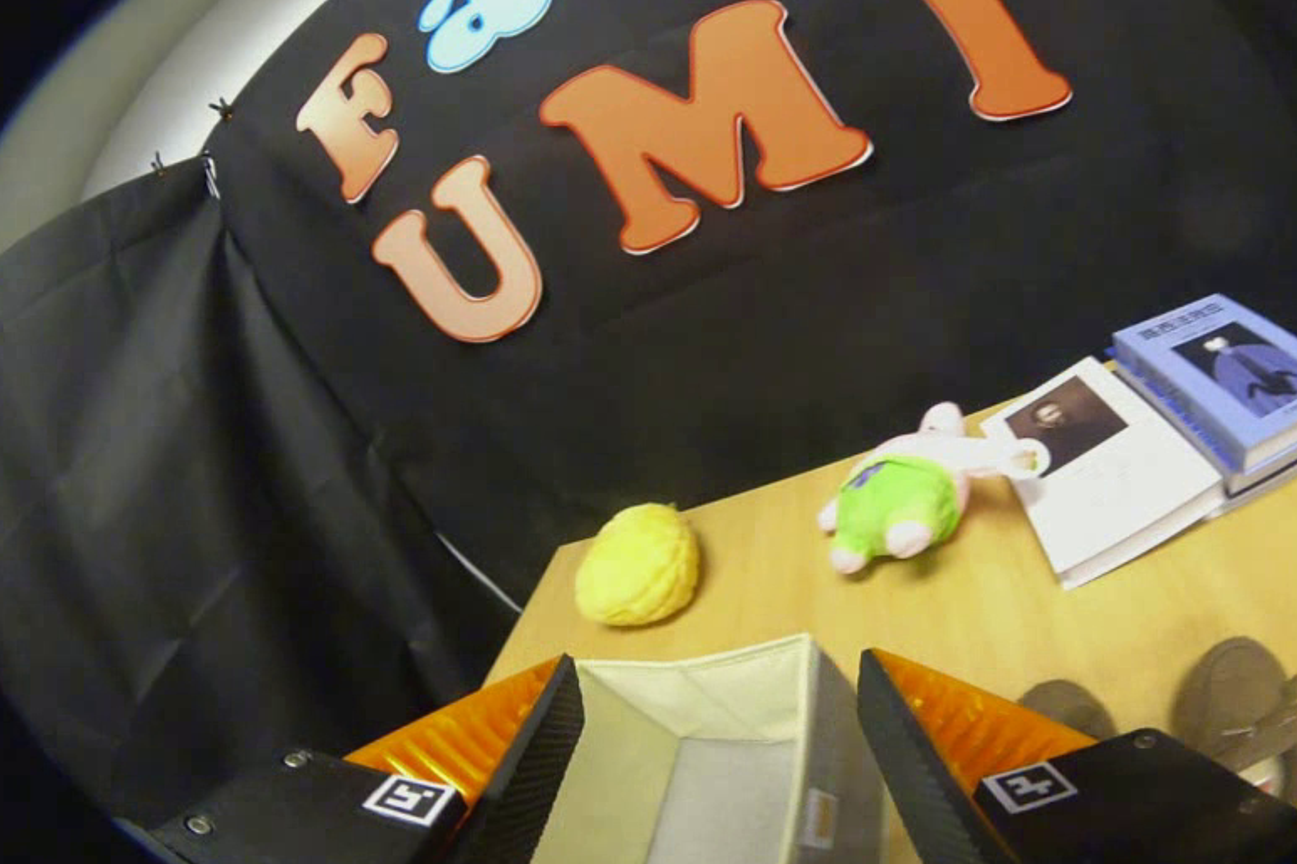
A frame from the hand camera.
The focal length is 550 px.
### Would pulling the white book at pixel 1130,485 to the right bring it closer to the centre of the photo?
No.

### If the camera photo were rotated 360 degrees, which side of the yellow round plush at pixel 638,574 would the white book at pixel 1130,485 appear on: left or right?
Right.

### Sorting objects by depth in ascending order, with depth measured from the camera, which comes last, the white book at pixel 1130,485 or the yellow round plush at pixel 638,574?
The yellow round plush.

